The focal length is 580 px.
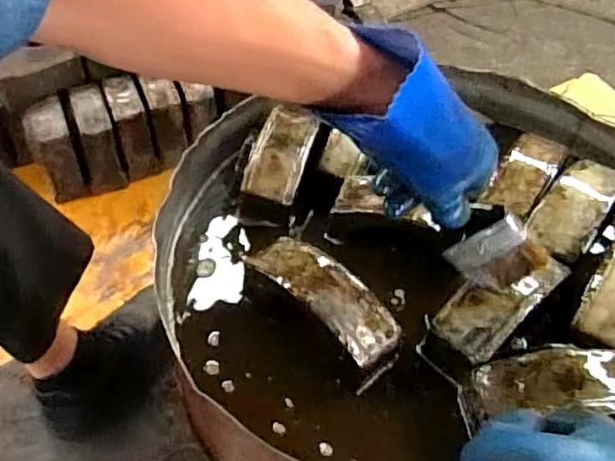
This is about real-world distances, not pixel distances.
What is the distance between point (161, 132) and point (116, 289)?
1.108ft

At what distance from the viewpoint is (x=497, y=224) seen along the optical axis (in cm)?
49.9

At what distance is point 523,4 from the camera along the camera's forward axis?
6.030 ft

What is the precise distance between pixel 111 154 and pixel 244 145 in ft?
1.874

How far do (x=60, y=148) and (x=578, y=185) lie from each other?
0.928 metres

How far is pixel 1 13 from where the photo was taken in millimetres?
267

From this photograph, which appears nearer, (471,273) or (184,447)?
(471,273)

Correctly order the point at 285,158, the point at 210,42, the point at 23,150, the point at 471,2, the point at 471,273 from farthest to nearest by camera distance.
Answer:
the point at 471,2, the point at 23,150, the point at 285,158, the point at 471,273, the point at 210,42

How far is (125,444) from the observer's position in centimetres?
82.2

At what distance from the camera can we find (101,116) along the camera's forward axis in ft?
3.619

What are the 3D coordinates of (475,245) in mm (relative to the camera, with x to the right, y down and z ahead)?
(148, 13, 513)

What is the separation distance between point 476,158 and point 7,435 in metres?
0.783

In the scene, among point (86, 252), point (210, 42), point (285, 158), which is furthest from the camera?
point (86, 252)

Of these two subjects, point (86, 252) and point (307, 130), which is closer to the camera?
point (307, 130)

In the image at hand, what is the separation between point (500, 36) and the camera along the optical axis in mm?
1772

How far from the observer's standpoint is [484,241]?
50.8cm

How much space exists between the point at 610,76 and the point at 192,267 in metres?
1.456

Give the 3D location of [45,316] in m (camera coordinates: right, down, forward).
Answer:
(-0.326, 0.107, 0.704)

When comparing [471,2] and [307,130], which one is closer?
[307,130]

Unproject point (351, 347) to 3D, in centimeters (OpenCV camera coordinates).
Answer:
(3.8, 10.3, 50.6)

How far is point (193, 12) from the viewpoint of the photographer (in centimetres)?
31.8

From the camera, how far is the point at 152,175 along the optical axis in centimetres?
124.7

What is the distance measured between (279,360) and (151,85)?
2.635ft
